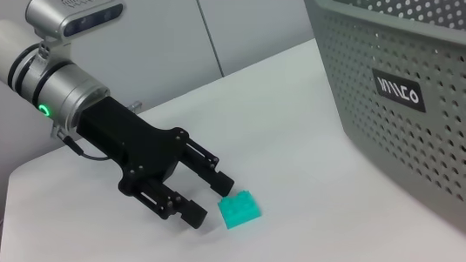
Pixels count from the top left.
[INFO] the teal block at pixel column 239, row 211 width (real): 3.3 centimetres
